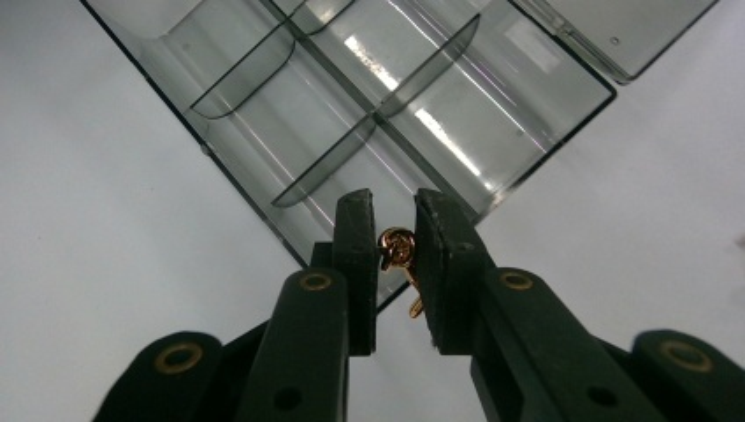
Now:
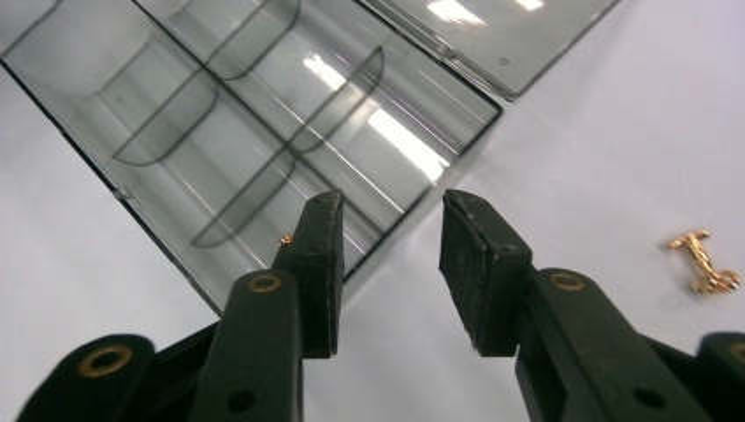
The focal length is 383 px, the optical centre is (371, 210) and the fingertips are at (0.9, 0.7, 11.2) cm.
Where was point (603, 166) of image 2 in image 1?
[690, 158]
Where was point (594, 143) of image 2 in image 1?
[684, 133]
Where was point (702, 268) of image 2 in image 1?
out of view
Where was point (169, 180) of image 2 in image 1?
[240, 133]
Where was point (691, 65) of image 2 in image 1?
out of view
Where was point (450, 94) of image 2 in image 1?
[544, 69]
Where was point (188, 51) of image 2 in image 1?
[273, 2]
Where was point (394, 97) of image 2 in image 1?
[482, 67]
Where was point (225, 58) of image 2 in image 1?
[307, 11]
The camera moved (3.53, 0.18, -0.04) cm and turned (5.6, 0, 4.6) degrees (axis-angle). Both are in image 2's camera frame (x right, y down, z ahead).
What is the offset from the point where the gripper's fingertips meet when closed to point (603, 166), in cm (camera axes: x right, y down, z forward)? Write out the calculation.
Match in image 1: (690, 158)
Lens distortion: small
With the camera's turn undone = (690, 158) rotated by (-5.6, 0, -4.6) degrees = (683, 171)
Parallax in x = 683 − 603 = 80 px
Pixels from centre = 683 − 371 = 312 px
Depth = (focal length × move right − pixels from centre × move ahead) / parallax = (383 × 3.53 − 312 × (-0.04)) / 80 = (1351.99 − (-12.48)) / 80 = 1364.47 / 80 = 17.1 cm
Right of the camera = (x − centre x) × depth / focal length = (603 − 371) × 17.1 / 383 = 10.4 cm
Down from the camera = (y − centre y) × depth / focal length = (166 − 210) × 17.1 / 383 = -2.0 cm
From the fingertips = (right, down, depth) − fingertips = (10.4, -2.0, 17.1) − (0.9, 0.7, 11.2) = (9.5, -2.7, 5.9) cm
Would the fingertips close on that exact spot? no
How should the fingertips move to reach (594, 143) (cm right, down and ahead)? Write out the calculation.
Match in image 1: (684, 133)
Lens distortion: small
With the camera's turn undone = (684, 133) rotated by (-5.6, 0, -4.6) degrees = (673, 147)
Parallax in x = 673 − 594 = 79 px
Pixels from centre = 673 − 371 = 302 px
Depth = (focal length × move right − pixels from centre × move ahead) / parallax = (383 × 3.53 − 302 × (-0.04)) / 79 = (1351.99 − (-12.08)) / 79 = 1364.07 / 79 = 17.3 cm
Right of the camera = (x − centre x) × depth / focal length = (594 − 371) × 17.3 / 383 = 10.1 cm
Down from the camera = (y − centre y) × depth / focal length = (143 − 210) × 17.3 / 383 = -3.0 cm
From the fingertips = (right, down, depth) − fingertips = (10.1, -3.0, 17.3) − (0.9, 0.7, 11.2) = (9.2, -3.7, 6.1) cm
Would the fingertips close on that exact spot? no
